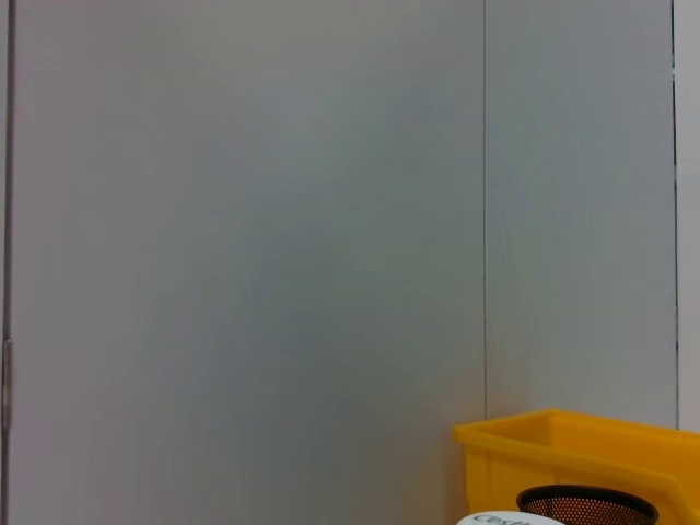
### Need depth of the point at x=354, y=91 from the camera. [centimeters]
50.9

### I want to know how far the point at x=182, y=347 is from the camera. [centimeters]
41.0

### At what distance from the camera does the point at x=365, y=502 appear (centimeters)?
50.6

### Estimate depth: the point at x=298, y=173. [centimeters]
47.1

